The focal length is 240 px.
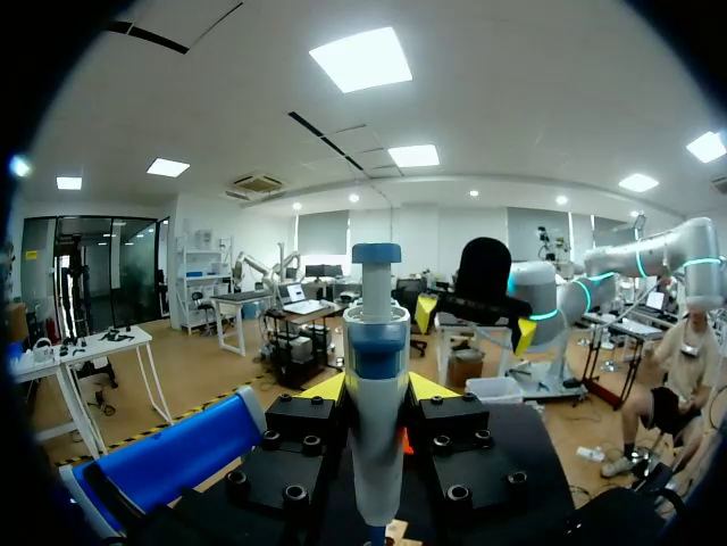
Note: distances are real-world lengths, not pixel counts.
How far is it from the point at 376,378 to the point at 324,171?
386.3cm

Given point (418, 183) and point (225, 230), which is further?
point (225, 230)

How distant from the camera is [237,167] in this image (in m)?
2.826

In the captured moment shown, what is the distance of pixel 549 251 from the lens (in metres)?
1.847

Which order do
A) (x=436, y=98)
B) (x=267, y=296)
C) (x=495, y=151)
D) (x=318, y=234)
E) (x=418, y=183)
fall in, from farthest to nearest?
(x=318, y=234) > (x=418, y=183) > (x=267, y=296) > (x=495, y=151) > (x=436, y=98)

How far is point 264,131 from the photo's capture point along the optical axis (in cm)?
201.2

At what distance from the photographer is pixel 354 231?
566.0 cm

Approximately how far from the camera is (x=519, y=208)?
454.3 cm

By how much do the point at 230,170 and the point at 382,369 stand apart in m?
3.888

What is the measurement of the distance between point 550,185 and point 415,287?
2.830 meters

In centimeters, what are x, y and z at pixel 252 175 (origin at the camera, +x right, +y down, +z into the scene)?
(-196.4, -174.2, 322.1)

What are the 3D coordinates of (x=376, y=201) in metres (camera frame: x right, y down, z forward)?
(0.025, -1.791, 5.026)

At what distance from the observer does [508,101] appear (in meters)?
1.405

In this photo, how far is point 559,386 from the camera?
164.4 centimetres

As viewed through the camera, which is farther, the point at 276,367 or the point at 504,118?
the point at 276,367

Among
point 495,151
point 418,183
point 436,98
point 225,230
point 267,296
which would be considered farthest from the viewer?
point 225,230

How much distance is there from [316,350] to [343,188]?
278.8cm

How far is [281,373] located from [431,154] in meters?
3.125

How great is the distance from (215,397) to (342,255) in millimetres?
4510

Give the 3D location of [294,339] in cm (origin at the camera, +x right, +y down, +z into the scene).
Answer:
(-92.4, 63.0, 261.2)

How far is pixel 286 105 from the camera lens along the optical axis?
1619mm

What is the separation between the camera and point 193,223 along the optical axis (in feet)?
11.850
